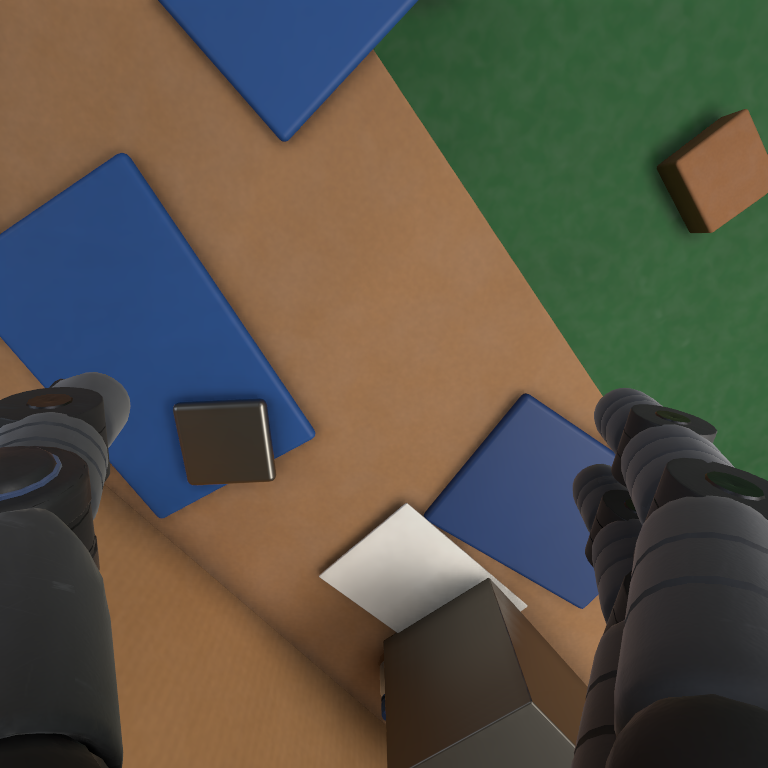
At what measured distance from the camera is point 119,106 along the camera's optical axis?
0.354 m

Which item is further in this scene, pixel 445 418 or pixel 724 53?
pixel 724 53

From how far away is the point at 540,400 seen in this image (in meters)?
0.448

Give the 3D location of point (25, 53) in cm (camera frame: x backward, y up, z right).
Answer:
(-34.1, 26.0, -28.2)

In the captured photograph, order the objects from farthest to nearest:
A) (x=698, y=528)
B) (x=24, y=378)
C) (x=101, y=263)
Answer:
(x=24, y=378) > (x=101, y=263) > (x=698, y=528)

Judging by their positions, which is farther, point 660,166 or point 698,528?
point 660,166

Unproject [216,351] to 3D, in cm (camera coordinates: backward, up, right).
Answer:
(-40.8, 3.1, -15.8)

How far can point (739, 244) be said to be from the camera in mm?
1134

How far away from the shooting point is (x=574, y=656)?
564mm

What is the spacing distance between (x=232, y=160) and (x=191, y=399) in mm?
220

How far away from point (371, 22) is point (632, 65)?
996mm

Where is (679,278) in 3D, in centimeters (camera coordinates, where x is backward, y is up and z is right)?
(-115.8, 28.2, 78.9)

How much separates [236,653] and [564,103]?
1244 mm

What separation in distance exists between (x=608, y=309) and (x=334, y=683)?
1088 millimetres

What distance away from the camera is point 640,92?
3.338ft

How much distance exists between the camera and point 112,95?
1.154 feet

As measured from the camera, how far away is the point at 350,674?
0.563 metres

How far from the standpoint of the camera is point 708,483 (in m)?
0.085

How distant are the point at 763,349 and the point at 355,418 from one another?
4.457 feet

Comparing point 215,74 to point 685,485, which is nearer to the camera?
point 685,485

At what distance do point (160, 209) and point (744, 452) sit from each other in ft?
5.434

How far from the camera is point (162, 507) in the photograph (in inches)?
18.12

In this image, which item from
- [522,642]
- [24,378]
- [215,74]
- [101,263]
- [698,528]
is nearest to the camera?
[698,528]
